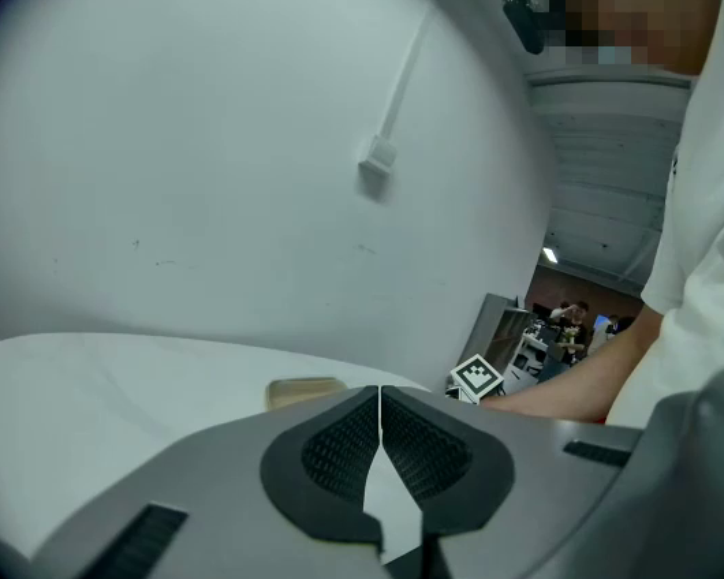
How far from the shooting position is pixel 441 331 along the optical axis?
0.987 m

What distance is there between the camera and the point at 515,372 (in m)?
1.496

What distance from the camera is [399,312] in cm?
78.0

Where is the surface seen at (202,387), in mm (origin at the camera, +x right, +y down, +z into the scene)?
(-319, 192, 337)

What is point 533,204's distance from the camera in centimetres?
116.3

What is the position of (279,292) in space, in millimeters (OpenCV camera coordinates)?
(-219, 9, 531)

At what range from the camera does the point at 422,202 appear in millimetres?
665

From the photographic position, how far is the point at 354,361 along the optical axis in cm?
74.4

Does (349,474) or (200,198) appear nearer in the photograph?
(349,474)

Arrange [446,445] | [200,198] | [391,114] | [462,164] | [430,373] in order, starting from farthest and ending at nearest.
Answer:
[430,373]
[462,164]
[391,114]
[200,198]
[446,445]

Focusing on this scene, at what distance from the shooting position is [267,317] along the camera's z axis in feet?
1.750

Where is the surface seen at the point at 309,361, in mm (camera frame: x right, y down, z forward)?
(-143, 192, 533)

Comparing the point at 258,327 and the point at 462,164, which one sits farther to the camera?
the point at 462,164

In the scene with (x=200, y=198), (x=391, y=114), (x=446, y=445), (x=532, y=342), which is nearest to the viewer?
(x=446, y=445)

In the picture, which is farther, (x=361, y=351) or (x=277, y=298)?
(x=361, y=351)

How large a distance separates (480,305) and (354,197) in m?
1.000

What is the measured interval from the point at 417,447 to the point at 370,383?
47.9cm

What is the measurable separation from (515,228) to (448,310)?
30.06 inches

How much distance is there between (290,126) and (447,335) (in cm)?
108.5

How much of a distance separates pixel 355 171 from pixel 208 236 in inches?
15.82

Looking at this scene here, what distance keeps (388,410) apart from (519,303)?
1929 millimetres

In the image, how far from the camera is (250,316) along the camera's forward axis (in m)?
0.510

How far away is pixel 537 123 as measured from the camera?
929mm
